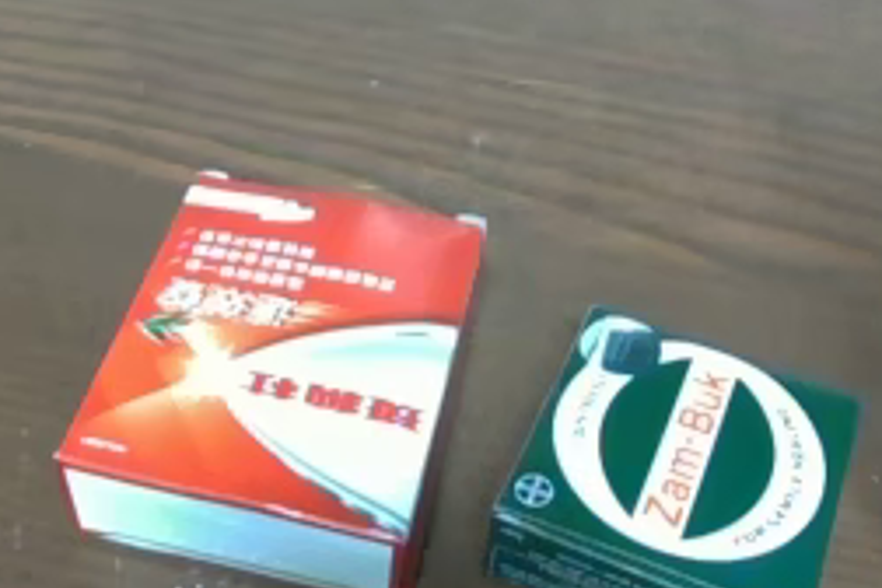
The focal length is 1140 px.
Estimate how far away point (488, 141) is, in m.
0.330
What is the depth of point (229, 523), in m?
0.223
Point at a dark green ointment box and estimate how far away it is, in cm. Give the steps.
Location: (673, 488)
Edge pixels: (532, 430), (825, 548)
Apparent span = √((825 - 532)² + (548 - 430)²) = 316 px
True span ≈ 6.1 cm
Distance = focal length × true span / apparent span = 1140 × 6.1 / 316 = 22.0 cm
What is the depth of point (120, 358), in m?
0.235
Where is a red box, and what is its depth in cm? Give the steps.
Location: (253, 425)
Edge pixels: (113, 339), (440, 418)
Apparent span = √((440 - 113)² + (418 - 339)²) = 336 px
True span ≈ 7.0 cm
Distance = focal length × true span / apparent span = 1140 × 7.0 / 336 = 23.8 cm
